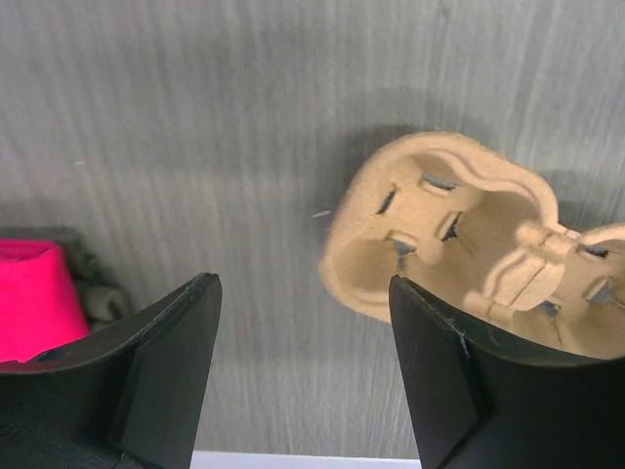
> From where this photo was taken, how far away is the brown pulp cup carrier? Answer in a sentence.
I'd say 227mm.
> Sideways move to line up with the brown pulp cup carrier, please. Tell me briefly.
Looks like 79mm to the right.
